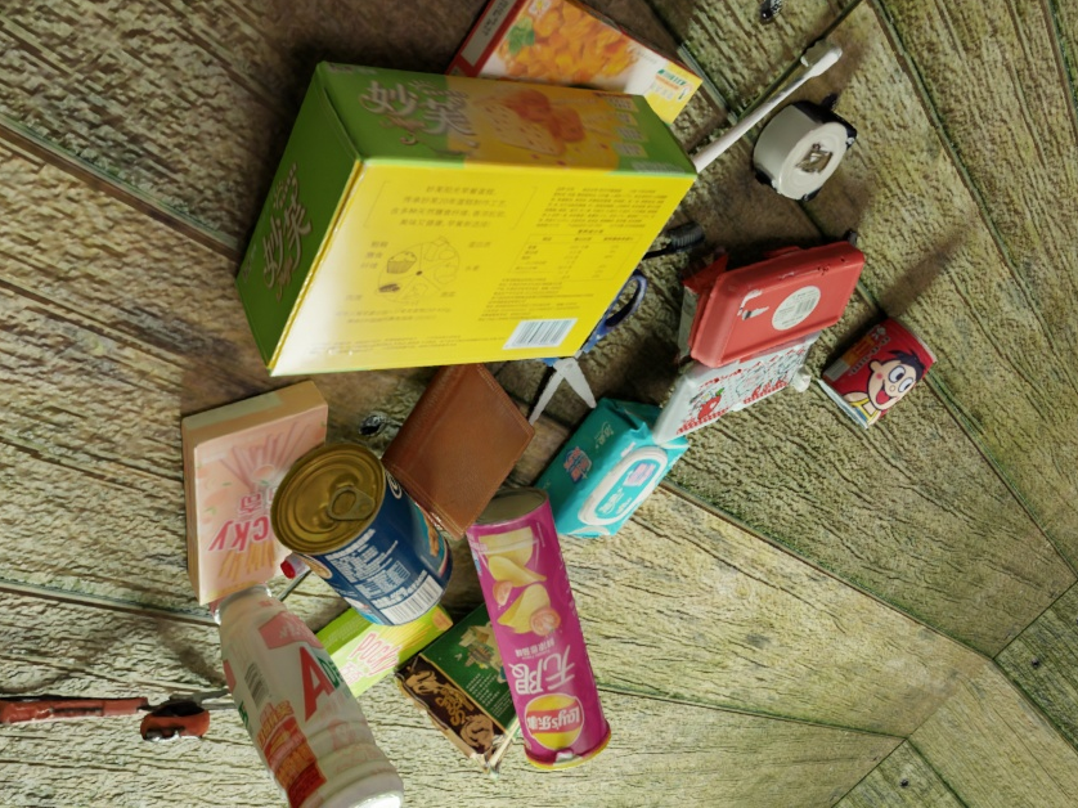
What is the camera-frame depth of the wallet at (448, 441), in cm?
81.3
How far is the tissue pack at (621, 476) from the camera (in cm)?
96.1
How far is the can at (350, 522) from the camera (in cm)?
74.3
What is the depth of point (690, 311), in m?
0.891
